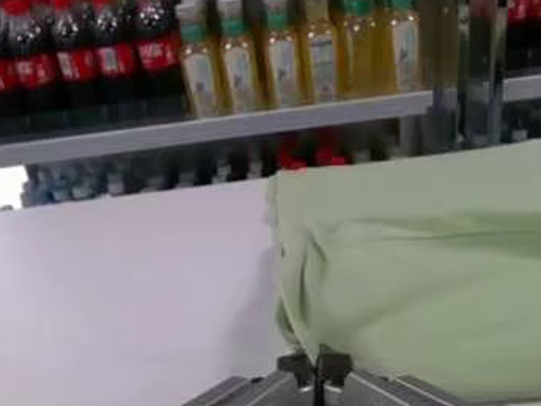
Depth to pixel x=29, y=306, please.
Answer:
Estimated at 30.9 cm.
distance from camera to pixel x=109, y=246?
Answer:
Maybe 36.3 cm.
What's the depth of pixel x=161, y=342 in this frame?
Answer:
It's about 26.2 cm away.
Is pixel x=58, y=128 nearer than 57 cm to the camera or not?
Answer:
No
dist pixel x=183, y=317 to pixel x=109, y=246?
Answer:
The distance is about 11.1 cm.
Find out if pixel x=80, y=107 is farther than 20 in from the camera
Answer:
Yes
